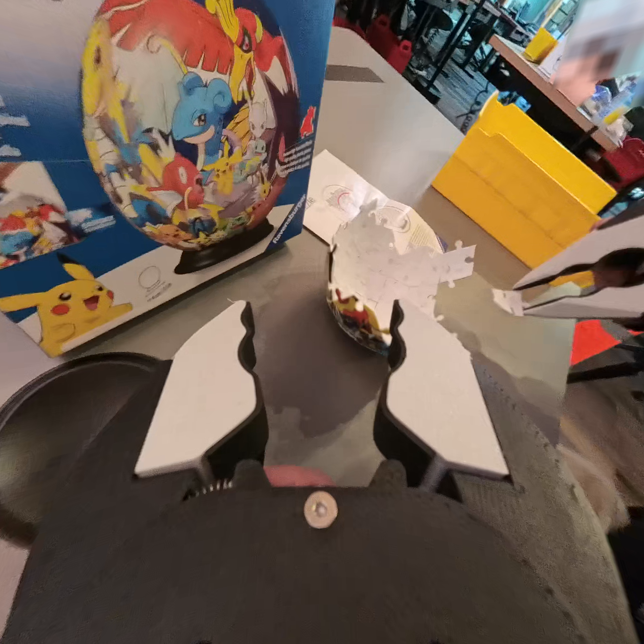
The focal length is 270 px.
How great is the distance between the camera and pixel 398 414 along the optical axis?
0.231 feet

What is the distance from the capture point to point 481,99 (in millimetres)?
3438

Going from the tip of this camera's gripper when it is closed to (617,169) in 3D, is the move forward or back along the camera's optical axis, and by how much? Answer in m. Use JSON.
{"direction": "forward", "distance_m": 1.482}

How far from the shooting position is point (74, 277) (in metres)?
0.12

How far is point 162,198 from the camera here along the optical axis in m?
0.13

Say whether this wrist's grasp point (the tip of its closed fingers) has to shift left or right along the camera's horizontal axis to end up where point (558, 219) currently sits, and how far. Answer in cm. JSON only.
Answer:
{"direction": "right", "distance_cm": 32.9}

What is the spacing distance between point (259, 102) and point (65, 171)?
9.7 centimetres

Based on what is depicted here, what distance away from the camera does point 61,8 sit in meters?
0.08

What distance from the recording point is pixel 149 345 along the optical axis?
6.65 inches

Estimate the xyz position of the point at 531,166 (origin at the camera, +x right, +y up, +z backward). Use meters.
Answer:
(0.272, 0.202, -0.351)

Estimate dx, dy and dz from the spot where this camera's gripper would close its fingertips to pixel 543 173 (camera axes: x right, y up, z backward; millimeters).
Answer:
(287, 182, -207)

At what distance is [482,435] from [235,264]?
0.18m

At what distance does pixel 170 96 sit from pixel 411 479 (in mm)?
165

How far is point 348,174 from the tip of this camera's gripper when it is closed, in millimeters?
281

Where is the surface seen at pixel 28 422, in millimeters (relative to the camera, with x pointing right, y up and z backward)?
(-134, -46, -123)

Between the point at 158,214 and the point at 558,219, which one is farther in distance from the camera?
the point at 558,219

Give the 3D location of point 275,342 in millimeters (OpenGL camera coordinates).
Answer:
(-35, -15, -204)

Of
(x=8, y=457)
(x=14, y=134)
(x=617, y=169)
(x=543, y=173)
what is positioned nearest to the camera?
(x=14, y=134)

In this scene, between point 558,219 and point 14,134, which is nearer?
point 14,134

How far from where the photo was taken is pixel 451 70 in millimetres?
4222

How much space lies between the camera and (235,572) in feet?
0.14

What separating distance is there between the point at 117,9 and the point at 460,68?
259.27 inches

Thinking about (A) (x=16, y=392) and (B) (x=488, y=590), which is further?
(A) (x=16, y=392)

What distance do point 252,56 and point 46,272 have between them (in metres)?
0.13

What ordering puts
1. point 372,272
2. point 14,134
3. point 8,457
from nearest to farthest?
point 14,134, point 8,457, point 372,272

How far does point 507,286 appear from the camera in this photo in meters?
0.39
